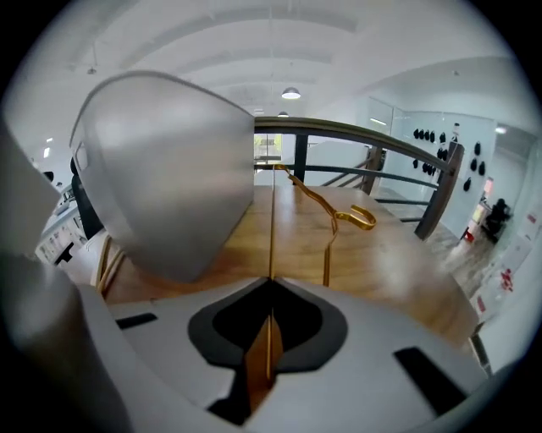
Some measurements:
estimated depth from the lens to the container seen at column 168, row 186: 10.0 centimeters
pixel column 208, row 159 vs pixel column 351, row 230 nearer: Pixel column 208, row 159
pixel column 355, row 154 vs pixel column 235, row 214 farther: Pixel column 355, row 154
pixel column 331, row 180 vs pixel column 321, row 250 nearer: Pixel column 321, row 250
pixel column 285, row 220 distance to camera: 30.1 centimeters
